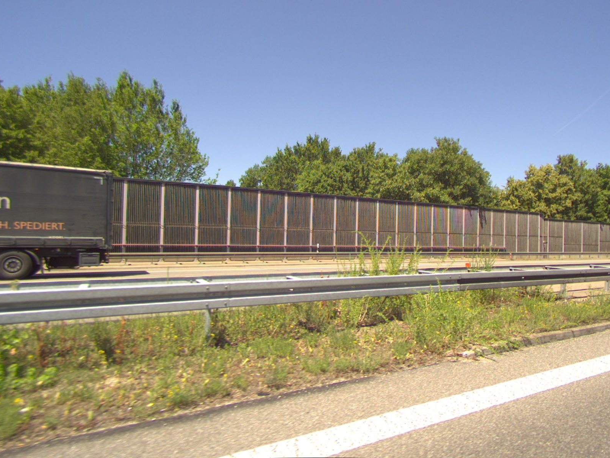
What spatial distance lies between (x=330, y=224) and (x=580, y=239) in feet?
120

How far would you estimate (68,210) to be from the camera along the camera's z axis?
561 inches

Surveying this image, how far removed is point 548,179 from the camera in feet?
149

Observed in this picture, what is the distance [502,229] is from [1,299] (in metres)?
40.6

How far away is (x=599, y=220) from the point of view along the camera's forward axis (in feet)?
155

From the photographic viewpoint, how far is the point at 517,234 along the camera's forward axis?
3834 centimetres

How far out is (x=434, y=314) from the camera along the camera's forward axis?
5078mm

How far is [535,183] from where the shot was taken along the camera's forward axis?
46.4m

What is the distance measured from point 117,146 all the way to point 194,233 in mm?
6683

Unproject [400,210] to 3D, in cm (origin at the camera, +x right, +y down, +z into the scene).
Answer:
(799, -146, 3115)

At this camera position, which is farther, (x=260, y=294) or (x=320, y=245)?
(x=320, y=245)

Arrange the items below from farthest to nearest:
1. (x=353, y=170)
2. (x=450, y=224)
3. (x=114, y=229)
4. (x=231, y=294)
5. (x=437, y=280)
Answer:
(x=353, y=170)
(x=450, y=224)
(x=114, y=229)
(x=437, y=280)
(x=231, y=294)

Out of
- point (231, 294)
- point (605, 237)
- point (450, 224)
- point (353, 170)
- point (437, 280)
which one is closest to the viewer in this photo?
point (231, 294)

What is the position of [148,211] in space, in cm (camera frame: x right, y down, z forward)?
(-631, -67, 1552)

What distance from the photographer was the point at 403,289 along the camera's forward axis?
583cm

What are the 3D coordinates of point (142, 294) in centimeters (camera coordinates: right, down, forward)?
(-181, 71, 428)

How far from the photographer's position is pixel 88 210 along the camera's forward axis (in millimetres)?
14539

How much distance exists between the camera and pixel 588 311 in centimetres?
617

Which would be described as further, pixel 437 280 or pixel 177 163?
pixel 177 163

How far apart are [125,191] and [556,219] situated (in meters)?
46.0

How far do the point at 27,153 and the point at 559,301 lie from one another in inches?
951

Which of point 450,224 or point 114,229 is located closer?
point 114,229

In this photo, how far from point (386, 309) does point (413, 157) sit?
34.7m
